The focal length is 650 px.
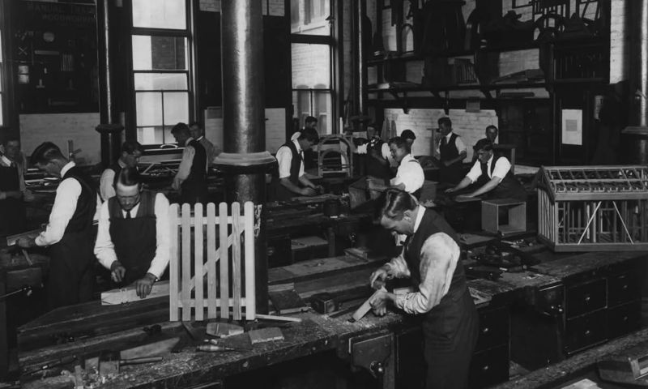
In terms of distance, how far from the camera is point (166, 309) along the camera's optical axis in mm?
4051

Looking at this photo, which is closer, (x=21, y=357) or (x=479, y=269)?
(x=21, y=357)

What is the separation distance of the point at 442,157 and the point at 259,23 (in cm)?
699

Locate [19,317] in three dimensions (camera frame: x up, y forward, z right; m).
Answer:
(-1.06, 5.59, -2.64)

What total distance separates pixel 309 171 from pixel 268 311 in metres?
8.64

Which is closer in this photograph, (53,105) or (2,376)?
(2,376)

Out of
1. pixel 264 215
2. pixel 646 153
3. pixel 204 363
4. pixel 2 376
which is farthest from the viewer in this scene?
pixel 646 153

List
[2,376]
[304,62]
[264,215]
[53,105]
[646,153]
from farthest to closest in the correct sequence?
[304,62], [53,105], [646,153], [2,376], [264,215]

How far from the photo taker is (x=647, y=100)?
684 cm

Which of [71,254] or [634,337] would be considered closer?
[634,337]

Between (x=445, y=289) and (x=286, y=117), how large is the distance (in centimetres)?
1007

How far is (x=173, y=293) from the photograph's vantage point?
3744 millimetres

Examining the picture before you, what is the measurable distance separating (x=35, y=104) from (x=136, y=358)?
8.90 m

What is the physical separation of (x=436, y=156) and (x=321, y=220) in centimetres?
580

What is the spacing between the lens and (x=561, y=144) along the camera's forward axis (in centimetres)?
963

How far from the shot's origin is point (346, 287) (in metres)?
4.54

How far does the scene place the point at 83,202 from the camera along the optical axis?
4.90 m

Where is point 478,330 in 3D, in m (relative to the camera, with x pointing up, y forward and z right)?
(-0.86, 4.08, 0.97)

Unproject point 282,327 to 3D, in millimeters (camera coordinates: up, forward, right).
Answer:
(-772, 3744, -242)

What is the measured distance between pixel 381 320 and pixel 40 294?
3.37 metres

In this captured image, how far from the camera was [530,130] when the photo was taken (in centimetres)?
1024

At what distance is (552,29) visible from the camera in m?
9.35

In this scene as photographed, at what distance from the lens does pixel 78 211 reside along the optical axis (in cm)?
489
